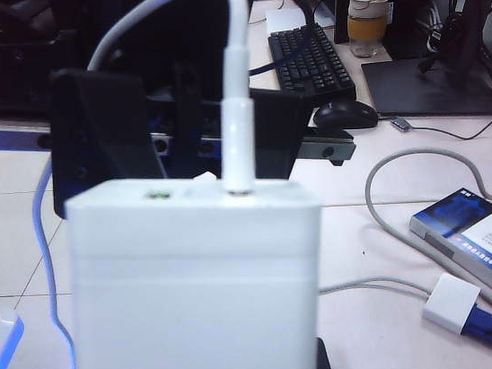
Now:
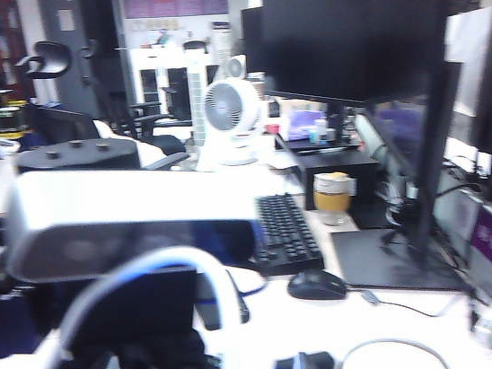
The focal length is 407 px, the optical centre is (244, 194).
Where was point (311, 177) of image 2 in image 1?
[344, 1]
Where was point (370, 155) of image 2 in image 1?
out of view
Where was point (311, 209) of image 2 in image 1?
[343, 42]
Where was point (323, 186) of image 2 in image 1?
[357, 10]
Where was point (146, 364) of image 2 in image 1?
moved
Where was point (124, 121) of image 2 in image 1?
out of view
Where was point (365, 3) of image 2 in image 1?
out of view
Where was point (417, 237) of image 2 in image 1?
[459, 61]
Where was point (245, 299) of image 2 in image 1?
hidden
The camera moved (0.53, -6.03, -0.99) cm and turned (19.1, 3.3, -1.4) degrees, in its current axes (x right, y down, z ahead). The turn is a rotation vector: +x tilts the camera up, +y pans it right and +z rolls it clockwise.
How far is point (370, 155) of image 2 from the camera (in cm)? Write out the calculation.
In image 1: out of view, so can't triangulate
Depth ~ 120.6 cm
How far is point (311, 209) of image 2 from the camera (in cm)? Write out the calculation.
In image 1: (343, 42)
Lens distortion: small
With the camera's turn undone = (343, 42) rotated by (-19.1, -3.3, 1.4) degrees = (315, 187)
Shift in y = 187 - 209 = -22 px
Pixels from centre = 187 - 194 = -7 px
Depth = (focal length * move down - pixels from centre * move ahead) / shift = (407 * (-6.03) - (-7) * (-0.99)) / (-22) = (-2454.21 - 6.93) / (-22) = -2461.14 / (-22) = 111.9 cm
